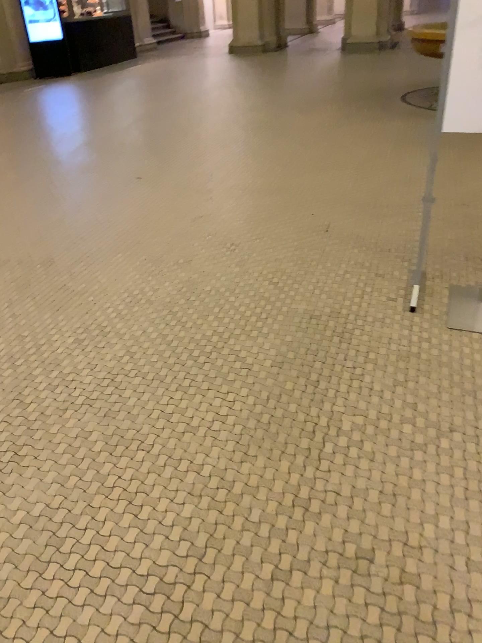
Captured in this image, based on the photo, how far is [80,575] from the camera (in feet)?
4.58

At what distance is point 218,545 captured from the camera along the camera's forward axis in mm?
1448

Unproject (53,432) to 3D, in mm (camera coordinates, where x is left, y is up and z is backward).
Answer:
(660, -414, -1874)

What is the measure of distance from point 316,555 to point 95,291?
5.99ft

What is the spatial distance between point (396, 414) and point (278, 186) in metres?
2.54

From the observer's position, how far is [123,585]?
136cm

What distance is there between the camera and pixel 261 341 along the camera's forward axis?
2285 millimetres

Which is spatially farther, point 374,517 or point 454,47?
point 454,47

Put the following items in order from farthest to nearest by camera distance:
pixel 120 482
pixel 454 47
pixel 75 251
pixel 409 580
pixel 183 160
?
pixel 183 160 > pixel 75 251 > pixel 454 47 > pixel 120 482 > pixel 409 580

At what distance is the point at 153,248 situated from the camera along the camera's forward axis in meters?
3.19

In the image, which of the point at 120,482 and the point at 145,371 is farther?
the point at 145,371

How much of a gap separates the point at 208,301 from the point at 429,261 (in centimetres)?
121

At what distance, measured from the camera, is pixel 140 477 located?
5.49ft

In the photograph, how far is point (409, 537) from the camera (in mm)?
1440

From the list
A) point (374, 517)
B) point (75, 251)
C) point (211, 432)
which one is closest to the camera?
point (374, 517)

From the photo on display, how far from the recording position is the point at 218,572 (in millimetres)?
1377

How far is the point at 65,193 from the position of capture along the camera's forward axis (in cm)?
418

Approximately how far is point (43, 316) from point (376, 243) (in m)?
1.86

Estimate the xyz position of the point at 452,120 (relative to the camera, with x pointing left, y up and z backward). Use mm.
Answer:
(-830, 759, -2080)

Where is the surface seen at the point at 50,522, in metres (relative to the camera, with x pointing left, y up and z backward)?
(0.55, -0.60, -1.55)

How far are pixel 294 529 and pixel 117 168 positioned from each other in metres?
3.86

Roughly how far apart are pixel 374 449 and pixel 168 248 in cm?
189

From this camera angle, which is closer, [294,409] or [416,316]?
[294,409]
